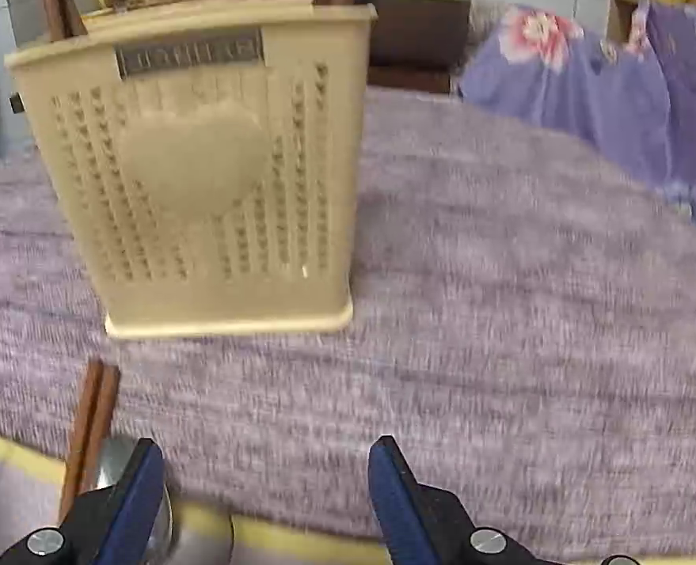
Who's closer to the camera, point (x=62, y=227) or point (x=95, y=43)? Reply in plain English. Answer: Point (x=95, y=43) is closer to the camera.
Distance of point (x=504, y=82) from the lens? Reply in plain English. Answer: The camera is 684mm from point (x=504, y=82).
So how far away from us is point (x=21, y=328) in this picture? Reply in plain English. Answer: Around 240mm.
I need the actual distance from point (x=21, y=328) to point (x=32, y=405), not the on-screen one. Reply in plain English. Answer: It comes to 65mm.
